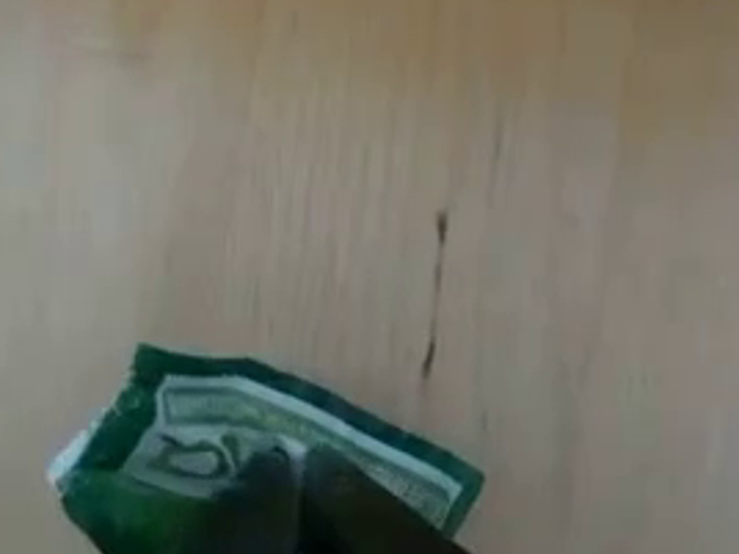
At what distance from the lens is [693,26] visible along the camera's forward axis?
11.4cm

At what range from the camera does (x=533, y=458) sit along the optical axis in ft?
0.350

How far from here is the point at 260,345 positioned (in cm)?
10.2

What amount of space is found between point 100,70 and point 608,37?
0.193ft

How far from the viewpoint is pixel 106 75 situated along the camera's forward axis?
0.102 m

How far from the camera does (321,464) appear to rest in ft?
0.332

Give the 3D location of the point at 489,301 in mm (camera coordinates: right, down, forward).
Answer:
(13, 3, 107)

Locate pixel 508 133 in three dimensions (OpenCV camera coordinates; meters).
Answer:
(0.015, -0.016, 0.109)

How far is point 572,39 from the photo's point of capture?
0.111 meters

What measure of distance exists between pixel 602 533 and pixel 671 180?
4.1 centimetres

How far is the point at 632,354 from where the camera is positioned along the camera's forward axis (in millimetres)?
109

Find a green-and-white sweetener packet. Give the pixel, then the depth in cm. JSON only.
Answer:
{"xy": [384, 467], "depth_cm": 10.4}

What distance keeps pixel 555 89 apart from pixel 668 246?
0.87 inches

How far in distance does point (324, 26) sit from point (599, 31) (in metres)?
0.032

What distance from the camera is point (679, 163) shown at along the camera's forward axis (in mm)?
112
